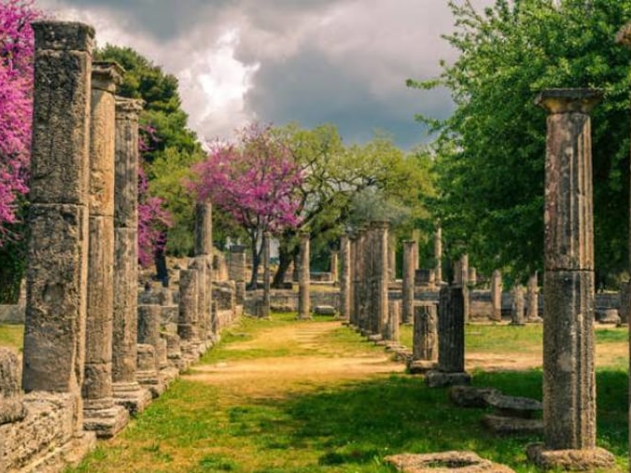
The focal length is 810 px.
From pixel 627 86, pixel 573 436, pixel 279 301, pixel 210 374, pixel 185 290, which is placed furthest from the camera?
pixel 279 301

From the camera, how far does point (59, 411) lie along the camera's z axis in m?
8.77

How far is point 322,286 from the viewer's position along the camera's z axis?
185 ft

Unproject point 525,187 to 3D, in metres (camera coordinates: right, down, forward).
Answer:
(3.47, -0.80, 13.23)

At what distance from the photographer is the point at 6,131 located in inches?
656

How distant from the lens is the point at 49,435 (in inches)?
329

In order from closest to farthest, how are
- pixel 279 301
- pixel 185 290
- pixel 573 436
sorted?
pixel 573 436 < pixel 185 290 < pixel 279 301

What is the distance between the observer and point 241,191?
142 ft

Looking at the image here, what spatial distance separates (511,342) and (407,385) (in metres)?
11.7

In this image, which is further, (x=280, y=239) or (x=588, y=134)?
(x=280, y=239)

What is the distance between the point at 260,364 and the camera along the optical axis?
65.7ft

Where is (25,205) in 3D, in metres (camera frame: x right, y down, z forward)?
(-9.66, -1.03, 27.27)

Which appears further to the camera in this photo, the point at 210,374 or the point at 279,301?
the point at 279,301

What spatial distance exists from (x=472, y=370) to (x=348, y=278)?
19257 mm

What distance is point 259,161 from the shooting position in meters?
44.9

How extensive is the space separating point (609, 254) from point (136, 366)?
9102 millimetres

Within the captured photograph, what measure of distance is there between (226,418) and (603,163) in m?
7.15

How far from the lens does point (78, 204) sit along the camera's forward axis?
9.23m

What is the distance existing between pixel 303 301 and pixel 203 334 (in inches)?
626

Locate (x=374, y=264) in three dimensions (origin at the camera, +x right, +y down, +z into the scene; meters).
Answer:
(1.95, 0.92, 26.48)

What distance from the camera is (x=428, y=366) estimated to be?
17.8 meters

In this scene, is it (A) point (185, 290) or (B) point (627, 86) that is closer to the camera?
(B) point (627, 86)

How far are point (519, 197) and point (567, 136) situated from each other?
4084mm
